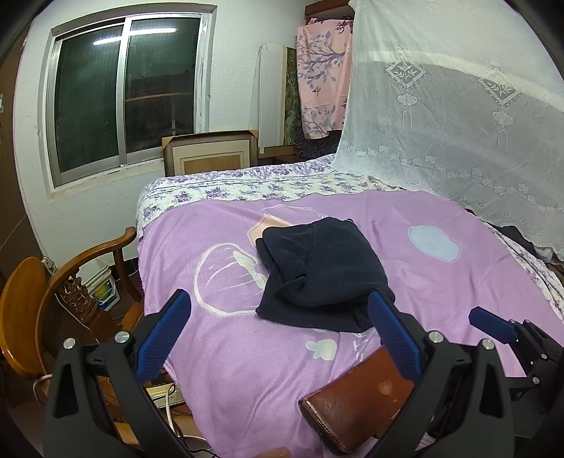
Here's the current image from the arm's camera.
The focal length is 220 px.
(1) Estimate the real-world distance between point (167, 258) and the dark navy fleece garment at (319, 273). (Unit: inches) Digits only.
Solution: 9.8
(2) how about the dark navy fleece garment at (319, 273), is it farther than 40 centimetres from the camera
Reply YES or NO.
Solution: NO.
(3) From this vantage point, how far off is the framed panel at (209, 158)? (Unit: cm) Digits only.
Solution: 130.2
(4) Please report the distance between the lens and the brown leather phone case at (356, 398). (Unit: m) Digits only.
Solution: 0.150
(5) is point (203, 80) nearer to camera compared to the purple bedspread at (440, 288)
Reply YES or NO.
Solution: NO.
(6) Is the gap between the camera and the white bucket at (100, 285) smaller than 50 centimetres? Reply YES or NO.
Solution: NO.
